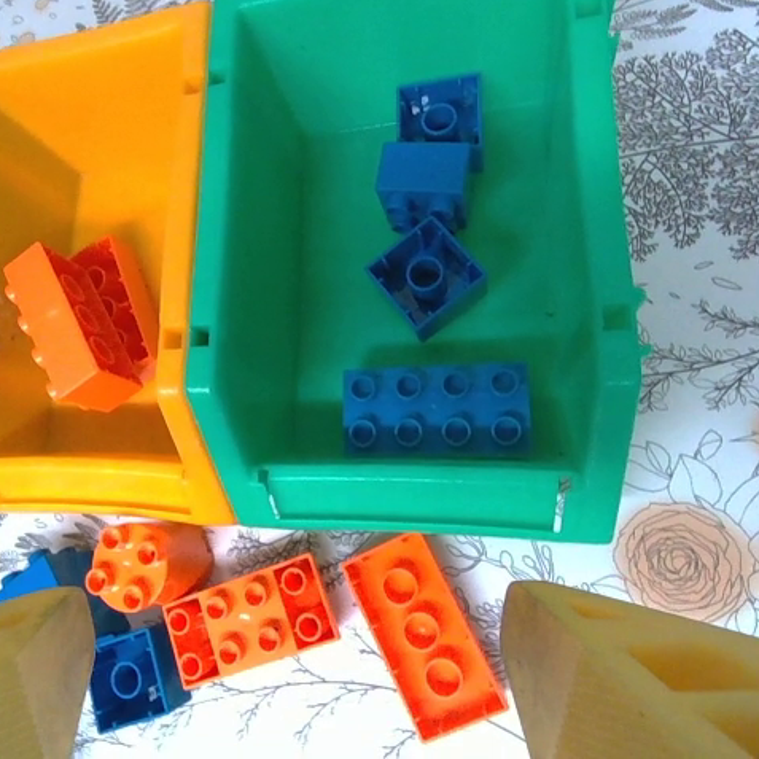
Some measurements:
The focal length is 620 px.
If the photo is cropped starting at the lower edge, would the long red-orange brick at (425, 632) be removed before the red-orange lego at (78, 323)?
yes
Which side edge of the image is the yellow-orange container at (31, 124) not close to, right or left?
right
In the camera view, is neither 'the gripper is left of the long red-orange brick at (425, 632)' nor 'the long red-orange brick at (425, 632) is right of the gripper' false?
yes
If a crop mistakenly cut the part of the green container at (253, 234) out of the photo, which half was removed, right or left?
left
Compared with the spot now at the image centre, does the red-orange lego at (78, 323) slip out of the picture earlier or later when the camera turns right?
earlier
Where would the yellow-orange container at (31, 124) land, top or bottom, once the image is given a quarter-turn clockwise?
top
